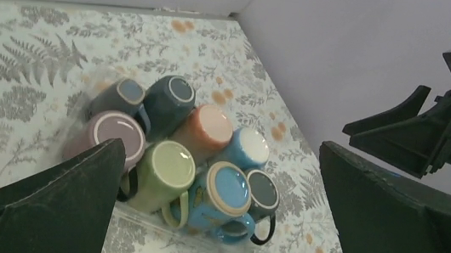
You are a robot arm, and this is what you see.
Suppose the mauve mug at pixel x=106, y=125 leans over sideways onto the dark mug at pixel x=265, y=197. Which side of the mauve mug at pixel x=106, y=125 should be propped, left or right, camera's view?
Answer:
right
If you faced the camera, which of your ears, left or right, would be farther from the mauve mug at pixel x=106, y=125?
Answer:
left
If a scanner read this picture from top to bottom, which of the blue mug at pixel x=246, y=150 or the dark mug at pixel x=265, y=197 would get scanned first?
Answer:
the blue mug
